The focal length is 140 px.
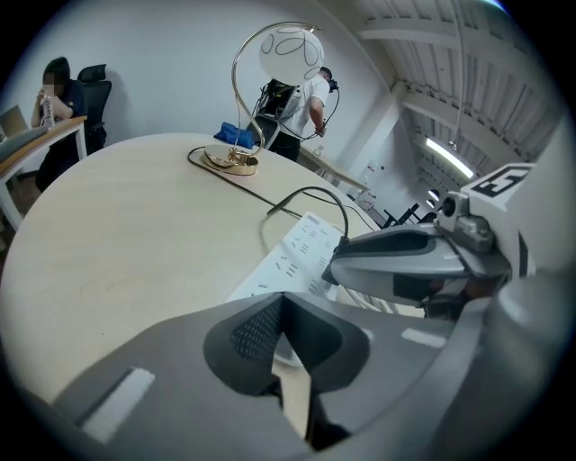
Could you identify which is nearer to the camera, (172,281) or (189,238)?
(172,281)

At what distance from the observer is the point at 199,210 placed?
171 millimetres

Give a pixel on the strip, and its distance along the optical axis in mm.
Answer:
(297, 252), 158 mm

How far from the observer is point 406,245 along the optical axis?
0.334 feet

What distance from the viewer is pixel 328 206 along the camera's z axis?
39.5cm

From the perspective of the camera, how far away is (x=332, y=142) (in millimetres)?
2045

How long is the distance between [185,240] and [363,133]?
9.902 feet

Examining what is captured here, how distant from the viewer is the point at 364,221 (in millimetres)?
472

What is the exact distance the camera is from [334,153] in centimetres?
223.4

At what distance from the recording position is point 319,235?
8.13 inches

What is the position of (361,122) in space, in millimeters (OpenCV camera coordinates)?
(1369, -1925, 1915)

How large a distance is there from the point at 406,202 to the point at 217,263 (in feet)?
16.423

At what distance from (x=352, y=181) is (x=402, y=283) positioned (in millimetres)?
1786

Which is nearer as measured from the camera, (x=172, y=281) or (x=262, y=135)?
(x=172, y=281)

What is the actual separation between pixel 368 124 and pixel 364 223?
2.695 meters

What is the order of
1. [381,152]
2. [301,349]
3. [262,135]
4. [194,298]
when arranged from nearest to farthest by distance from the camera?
1. [301,349]
2. [194,298]
3. [262,135]
4. [381,152]

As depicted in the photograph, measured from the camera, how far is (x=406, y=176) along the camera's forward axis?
10.474ft

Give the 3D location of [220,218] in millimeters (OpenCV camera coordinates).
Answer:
(-93, -14, 179)
